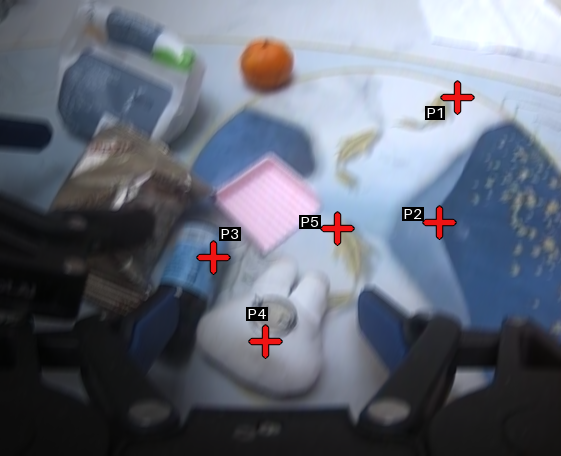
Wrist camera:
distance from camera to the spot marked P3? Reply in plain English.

The spot marked P3 lies at roughly 7.2 inches from the camera.

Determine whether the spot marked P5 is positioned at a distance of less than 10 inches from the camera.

yep

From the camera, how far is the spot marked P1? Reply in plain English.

Along the camera's viewing axis, the spot marked P1 is 10.4 inches out.

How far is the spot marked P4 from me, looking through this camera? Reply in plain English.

Looking through the camera, the spot marked P4 is about 6.0 inches away.

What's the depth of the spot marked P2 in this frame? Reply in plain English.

The picture puts the spot marked P2 at a depth of 8.3 inches.

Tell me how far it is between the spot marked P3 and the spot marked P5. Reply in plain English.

The vector from the spot marked P3 to the spot marked P5 has a length of 2.7 inches.

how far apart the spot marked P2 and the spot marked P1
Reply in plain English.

The direct distance between the spot marked P2 and the spot marked P1 works out to 4.5 inches.

